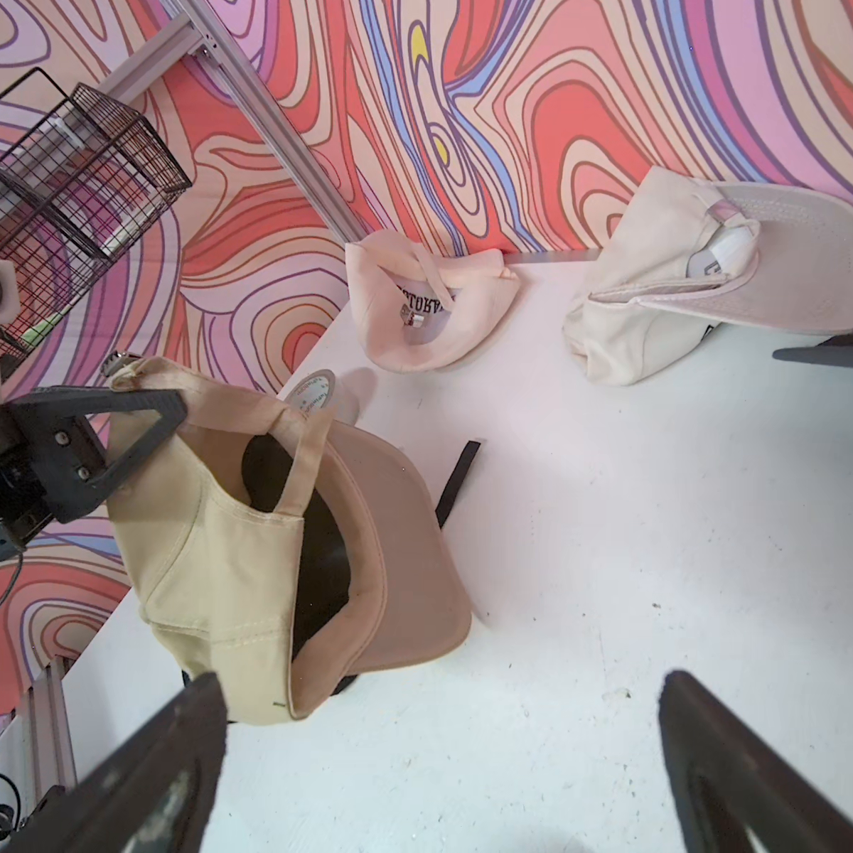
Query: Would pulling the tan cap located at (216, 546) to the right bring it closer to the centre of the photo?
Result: yes
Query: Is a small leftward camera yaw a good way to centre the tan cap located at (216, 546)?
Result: yes
